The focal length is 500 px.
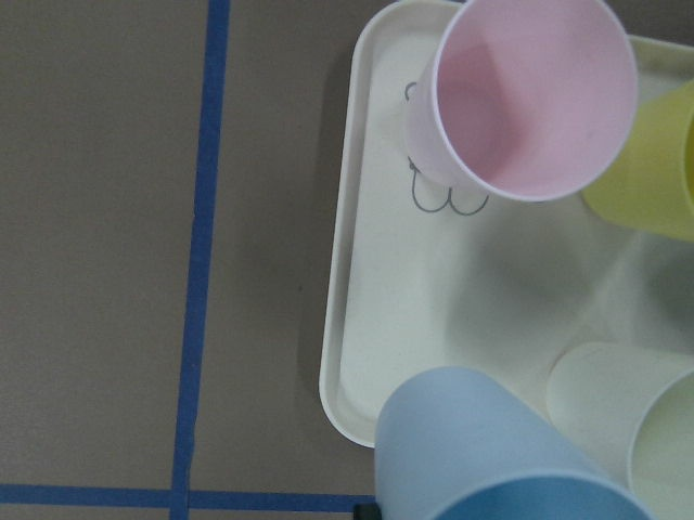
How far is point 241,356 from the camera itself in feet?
0.84

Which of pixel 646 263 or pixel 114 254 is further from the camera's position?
pixel 646 263

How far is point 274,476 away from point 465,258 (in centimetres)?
15.2

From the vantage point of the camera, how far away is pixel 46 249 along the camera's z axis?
0.24 m

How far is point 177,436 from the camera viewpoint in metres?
0.25

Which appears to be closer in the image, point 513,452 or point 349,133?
point 513,452

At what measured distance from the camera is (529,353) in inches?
10.88

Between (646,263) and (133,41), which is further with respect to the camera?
(646,263)

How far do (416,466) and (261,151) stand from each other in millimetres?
163

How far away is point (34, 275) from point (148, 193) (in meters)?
0.07

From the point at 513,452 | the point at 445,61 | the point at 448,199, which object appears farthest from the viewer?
the point at 448,199

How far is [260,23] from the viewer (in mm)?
241

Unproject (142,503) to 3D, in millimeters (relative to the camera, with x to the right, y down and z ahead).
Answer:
(-103, 121, 252)

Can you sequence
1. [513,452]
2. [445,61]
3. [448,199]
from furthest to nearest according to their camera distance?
[448,199]
[445,61]
[513,452]

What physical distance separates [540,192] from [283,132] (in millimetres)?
125

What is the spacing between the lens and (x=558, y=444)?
0.16 meters

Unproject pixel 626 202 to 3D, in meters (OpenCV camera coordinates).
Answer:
(0.128, -0.028, 0.232)

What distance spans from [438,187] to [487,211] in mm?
29

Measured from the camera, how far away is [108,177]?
0.24 meters

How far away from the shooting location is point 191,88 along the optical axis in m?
0.24

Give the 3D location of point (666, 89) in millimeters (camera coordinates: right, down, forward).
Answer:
(173, -95, 273)

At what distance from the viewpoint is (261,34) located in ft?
0.79

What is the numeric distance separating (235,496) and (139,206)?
155 millimetres
